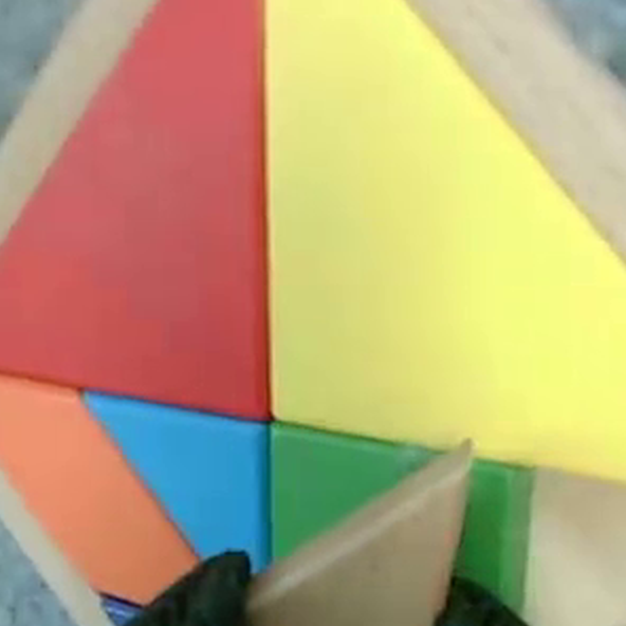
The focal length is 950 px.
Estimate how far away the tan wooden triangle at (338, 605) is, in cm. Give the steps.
Real size: about 2.3 cm
Edge pixels: (251, 588), (434, 625)
Size in the image = sqrt((434 - 251)^2 + (625 - 588)^2) = 187 px
Depth = focal length * real size / size in the image = 950 * 2.3 / 187 = 11.7 cm
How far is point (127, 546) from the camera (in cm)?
15.0
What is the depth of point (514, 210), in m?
0.106
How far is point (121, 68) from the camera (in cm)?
12.7
